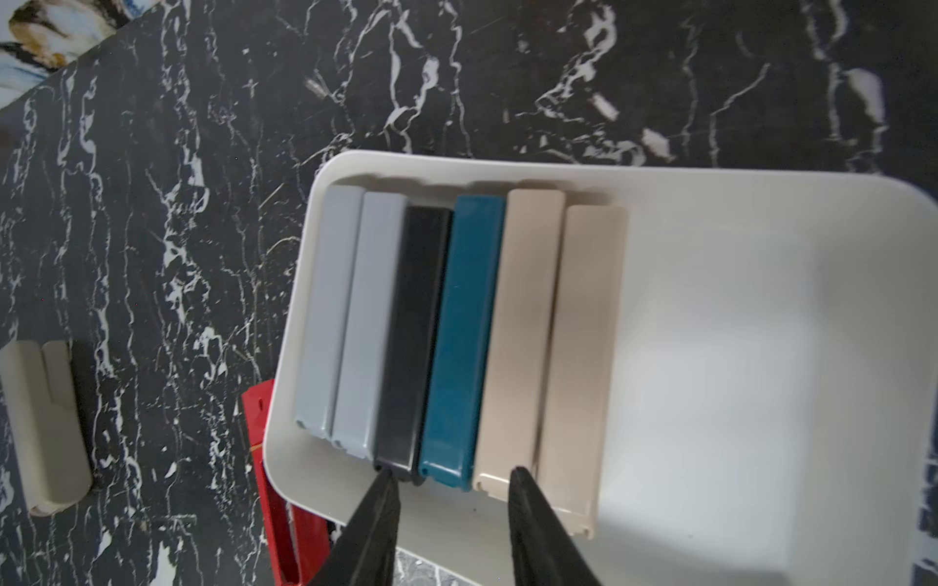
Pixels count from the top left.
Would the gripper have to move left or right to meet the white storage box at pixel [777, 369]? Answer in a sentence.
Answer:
For alignment with the white storage box at pixel [777, 369], the direction of travel is right.
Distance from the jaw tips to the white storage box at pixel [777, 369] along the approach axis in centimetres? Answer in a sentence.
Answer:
Only counting the approach direction, the white storage box at pixel [777, 369] is forward of the fingertip plane by 6.1 centimetres.
